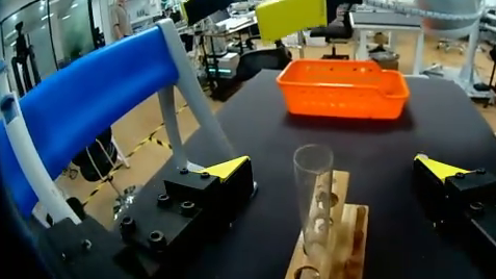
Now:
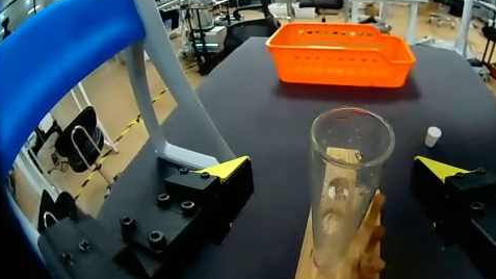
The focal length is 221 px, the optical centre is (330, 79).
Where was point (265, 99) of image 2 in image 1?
[275, 128]
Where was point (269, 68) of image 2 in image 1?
[279, 101]
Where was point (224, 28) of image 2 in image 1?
[236, 55]
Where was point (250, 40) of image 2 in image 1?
[261, 72]
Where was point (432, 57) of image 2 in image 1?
[426, 90]
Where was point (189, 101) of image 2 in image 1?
[213, 129]
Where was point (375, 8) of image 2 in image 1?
[385, 36]
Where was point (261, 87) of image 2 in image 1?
[272, 118]
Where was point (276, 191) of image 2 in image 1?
[281, 205]
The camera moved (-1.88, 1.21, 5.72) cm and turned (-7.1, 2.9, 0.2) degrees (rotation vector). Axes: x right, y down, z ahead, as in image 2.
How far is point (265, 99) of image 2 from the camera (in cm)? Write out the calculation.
Same point in image 1: (275, 128)
Lens distortion: small
Corrected for the turn = (275, 128) rotated by (7.1, -2.9, -0.2) degrees = (264, 101)
Disparity in y = 101 − 99 = 2 px, too small to triangulate
Depth by eye ≈ 40.8 cm
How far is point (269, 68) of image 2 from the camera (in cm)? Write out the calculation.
Same point in image 1: (279, 101)
Lens distortion: small
Corrected for the turn = (279, 101) rotated by (7.1, -2.9, -0.2) degrees = (267, 74)
Disparity in y = 74 − 68 = 6 px, too small to triangulate
Depth by eye ≈ 51.2 cm
